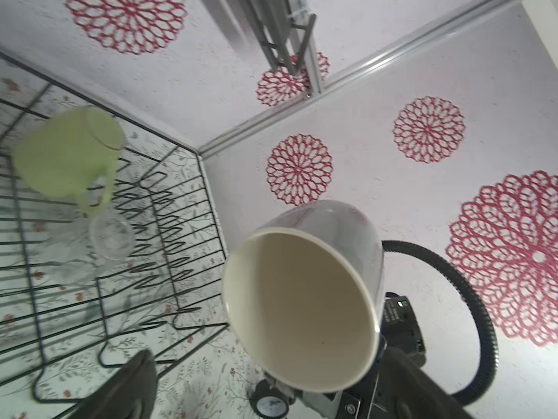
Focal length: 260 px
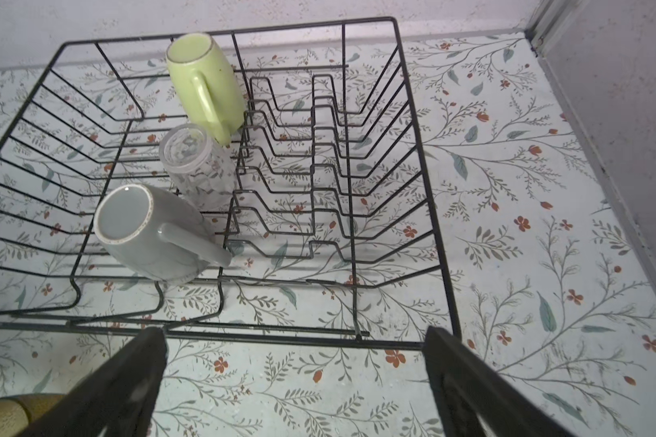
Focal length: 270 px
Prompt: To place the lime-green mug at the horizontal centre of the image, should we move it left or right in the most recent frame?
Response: right

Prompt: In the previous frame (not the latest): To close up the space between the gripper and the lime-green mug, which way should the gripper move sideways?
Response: left

